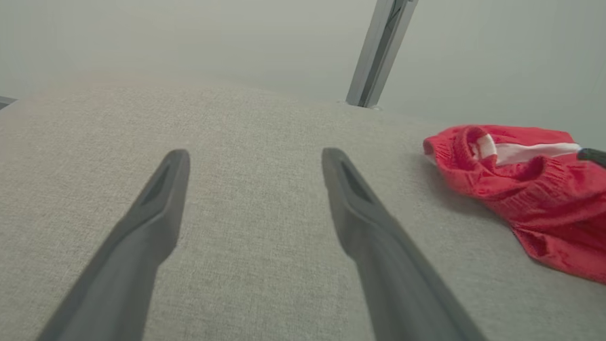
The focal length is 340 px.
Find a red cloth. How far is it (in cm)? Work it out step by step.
Position in the image: (585, 229)
Edge pixels: (528, 255), (600, 167)
Size in the image = √((600 − 528)² + (255 − 167)²) = 114 px
Physical size ≈ 8.3 cm
Depth = focal length × physical size / size in the image = 340 × 8.3 / 114 = 24.8 cm
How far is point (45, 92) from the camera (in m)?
0.377
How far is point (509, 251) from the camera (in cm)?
24.3
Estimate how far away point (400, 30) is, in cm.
67.5
